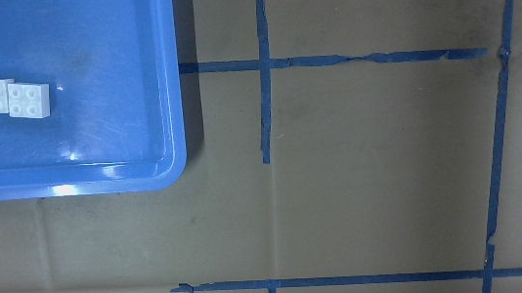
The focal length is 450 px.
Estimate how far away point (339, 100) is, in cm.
45.9
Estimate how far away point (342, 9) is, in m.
0.439
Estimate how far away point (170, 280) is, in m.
0.503
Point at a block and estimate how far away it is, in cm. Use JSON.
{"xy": [28, 99], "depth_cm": 43.9}
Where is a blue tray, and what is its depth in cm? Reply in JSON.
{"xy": [57, 1], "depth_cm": 43.9}
